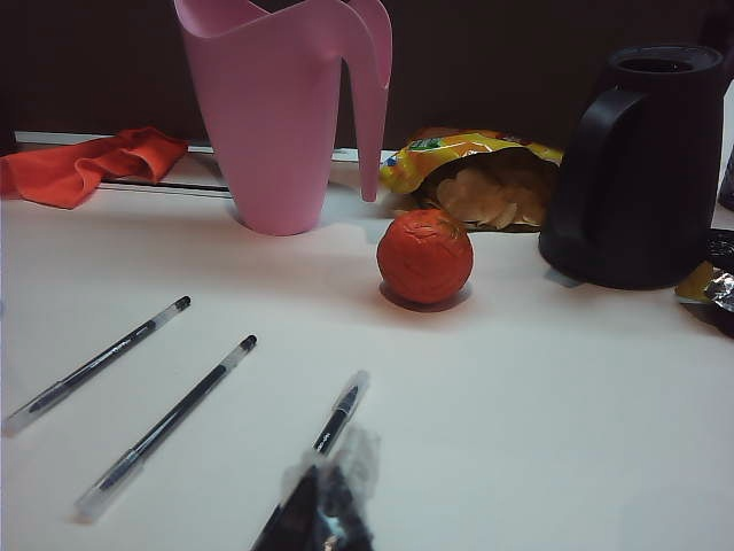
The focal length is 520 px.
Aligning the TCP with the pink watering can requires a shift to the left.
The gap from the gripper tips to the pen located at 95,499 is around 225 mm.
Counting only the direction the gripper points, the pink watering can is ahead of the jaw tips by 375 mm.
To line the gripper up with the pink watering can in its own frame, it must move 3 mm up.
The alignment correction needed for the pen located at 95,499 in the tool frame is 132 mm left and 152 mm down.
